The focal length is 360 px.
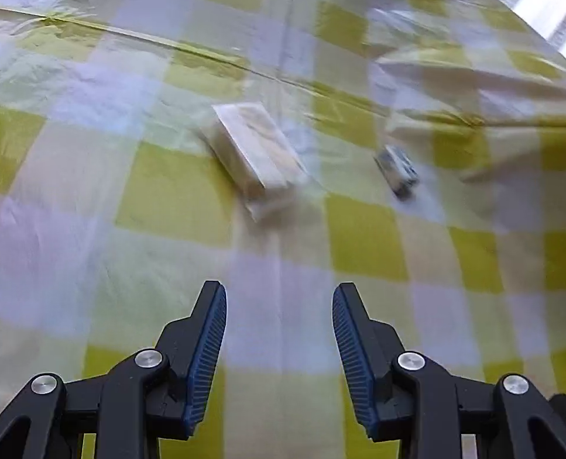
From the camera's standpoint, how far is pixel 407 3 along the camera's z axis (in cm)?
34.4

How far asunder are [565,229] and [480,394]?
0.946 feet

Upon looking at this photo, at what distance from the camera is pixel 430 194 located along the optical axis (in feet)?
0.886

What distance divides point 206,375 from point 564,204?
33.6cm

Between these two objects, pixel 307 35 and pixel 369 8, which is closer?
pixel 307 35

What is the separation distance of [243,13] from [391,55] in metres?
0.152

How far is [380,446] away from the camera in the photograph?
5.82 inches

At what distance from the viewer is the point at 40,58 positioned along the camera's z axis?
6.94 inches

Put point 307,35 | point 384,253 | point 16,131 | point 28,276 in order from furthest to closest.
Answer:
point 307,35, point 384,253, point 16,131, point 28,276

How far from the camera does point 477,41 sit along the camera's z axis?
0.329 meters

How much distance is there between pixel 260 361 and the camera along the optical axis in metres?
0.149

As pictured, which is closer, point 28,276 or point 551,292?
point 28,276

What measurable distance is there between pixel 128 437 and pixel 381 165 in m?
0.243

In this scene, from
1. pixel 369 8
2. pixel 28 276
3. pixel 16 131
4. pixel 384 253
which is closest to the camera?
pixel 28 276

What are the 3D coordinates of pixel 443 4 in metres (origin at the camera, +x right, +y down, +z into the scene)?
(0.205, -0.277, 0.357)

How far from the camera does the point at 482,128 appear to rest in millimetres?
287

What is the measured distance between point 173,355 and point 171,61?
0.697 feet

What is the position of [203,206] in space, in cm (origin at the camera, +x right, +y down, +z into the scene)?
(-4.0, -1.1, 17.8)

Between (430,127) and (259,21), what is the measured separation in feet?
0.579

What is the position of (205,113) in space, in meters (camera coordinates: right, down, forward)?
(-0.049, -0.072, 0.213)

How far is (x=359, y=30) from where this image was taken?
0.315 m

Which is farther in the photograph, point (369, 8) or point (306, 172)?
point (369, 8)

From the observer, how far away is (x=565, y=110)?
26.3 centimetres
